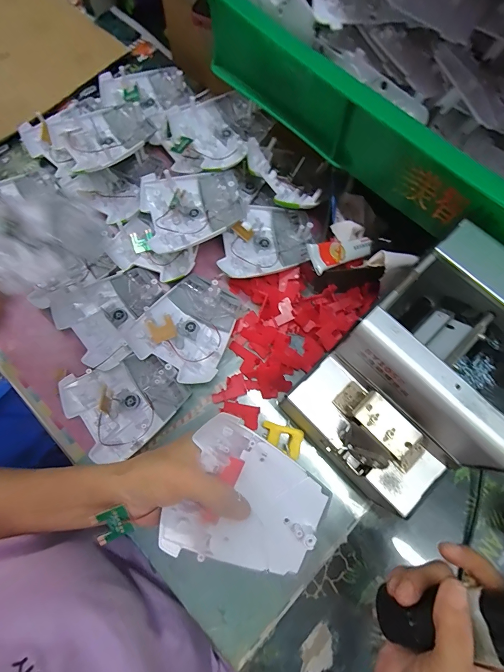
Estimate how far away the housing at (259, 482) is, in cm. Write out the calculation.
Edge pixels: (162, 509), (300, 567)
True span ≈ 11.0 cm
Span in pixels = √((300 − 162)² + (567 − 509)²) = 150 px
Focal length ≈ 330 px
Distance from the camera = focal length × true span / span in pixels = 330 × 11.0 / 150 = 24.2 cm
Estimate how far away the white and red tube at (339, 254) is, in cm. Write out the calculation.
Edge pixels: (311, 263), (370, 239)
True span ≈ 6.3 cm
Span in pixels = √((370 − 311)² + (263 − 239)²) = 64 px
Distance from the camera = focal length × true span / span in pixels = 330 × 6.3 / 64 = 32.5 cm
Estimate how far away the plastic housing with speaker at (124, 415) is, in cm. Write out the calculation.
Edge pixels: (89, 452), (190, 393)
True span ≈ 11.7 cm
Span in pixels = √((190 − 89)² + (452 − 393)²) = 117 px
Distance from the camera = focal length × true span / span in pixels = 330 × 11.7 / 117 = 33.0 cm
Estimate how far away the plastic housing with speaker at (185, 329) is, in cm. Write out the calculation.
Edge pixels: (233, 295), (178, 382)
True span ≈ 10.9 cm
Span in pixels = √((233 − 178)² + (382 − 295)²) = 103 px
Distance from the camera = focal length × true span / span in pixels = 330 × 10.9 / 103 = 34.9 cm
